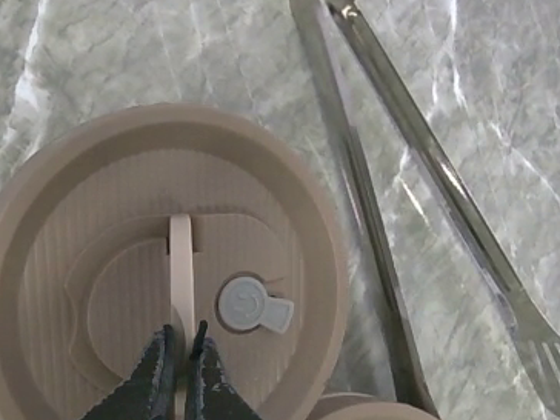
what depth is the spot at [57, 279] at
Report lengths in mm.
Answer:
159 mm.
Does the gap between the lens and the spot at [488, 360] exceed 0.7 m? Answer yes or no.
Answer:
No.
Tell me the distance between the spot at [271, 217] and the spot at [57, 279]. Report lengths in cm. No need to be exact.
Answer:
About 7 cm apart.
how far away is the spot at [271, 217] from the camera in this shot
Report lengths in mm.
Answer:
Its depth is about 184 mm.
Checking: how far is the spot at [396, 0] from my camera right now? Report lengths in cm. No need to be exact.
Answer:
That's 32 cm.
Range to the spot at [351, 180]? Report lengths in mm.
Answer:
Somewhere near 299 mm.
